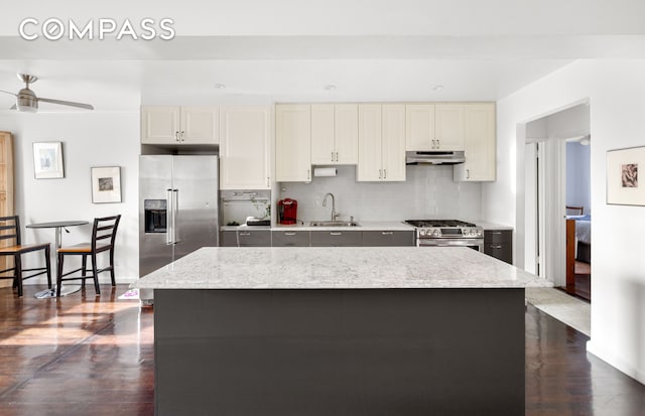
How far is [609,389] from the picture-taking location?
2.41 m

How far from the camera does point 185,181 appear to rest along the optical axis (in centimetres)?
424

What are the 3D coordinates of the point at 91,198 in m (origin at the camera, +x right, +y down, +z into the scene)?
(-3.20, -0.13, 5.20)

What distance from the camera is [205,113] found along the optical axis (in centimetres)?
443

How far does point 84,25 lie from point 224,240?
9.00 feet

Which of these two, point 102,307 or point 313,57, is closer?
point 313,57

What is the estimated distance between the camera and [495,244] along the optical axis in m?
4.25

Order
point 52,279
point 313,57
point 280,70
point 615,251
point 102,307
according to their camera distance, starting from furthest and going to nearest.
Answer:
point 52,279
point 102,307
point 280,70
point 615,251
point 313,57

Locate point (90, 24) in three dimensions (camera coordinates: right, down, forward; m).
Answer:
(-1.20, -0.95, 1.95)

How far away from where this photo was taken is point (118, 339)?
326 cm

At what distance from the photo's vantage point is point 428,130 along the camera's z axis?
462cm

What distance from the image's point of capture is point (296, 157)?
4602 millimetres

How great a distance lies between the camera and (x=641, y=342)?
2502mm

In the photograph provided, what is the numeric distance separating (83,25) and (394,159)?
3446 mm

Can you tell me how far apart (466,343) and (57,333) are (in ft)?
11.4

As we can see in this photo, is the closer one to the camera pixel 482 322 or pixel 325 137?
pixel 482 322

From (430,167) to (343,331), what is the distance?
3631 mm

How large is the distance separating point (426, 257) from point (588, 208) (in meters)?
7.91

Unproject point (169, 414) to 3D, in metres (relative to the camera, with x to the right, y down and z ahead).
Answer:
(-0.76, 1.02, 1.86)

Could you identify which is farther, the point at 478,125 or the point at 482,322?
the point at 478,125

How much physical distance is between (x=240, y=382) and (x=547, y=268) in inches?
178

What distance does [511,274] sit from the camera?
1.81 metres

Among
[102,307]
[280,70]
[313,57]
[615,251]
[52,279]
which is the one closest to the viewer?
[313,57]
